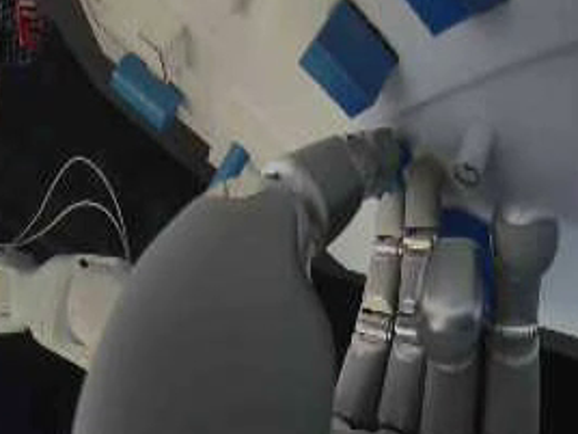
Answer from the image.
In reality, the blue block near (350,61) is 1.9 centimetres wide.
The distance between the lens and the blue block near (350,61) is 6.8 centimetres.
